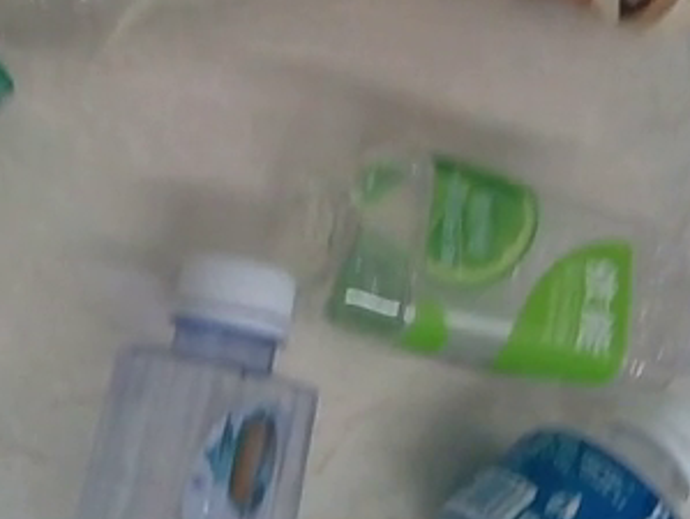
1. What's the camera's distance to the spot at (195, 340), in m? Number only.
0.239
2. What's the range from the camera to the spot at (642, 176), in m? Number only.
0.363
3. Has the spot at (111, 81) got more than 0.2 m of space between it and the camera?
Yes
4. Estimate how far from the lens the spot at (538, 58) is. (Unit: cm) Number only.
34.3
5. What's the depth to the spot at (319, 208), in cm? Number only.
29.6
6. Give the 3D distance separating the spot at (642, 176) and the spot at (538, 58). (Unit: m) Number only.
0.064
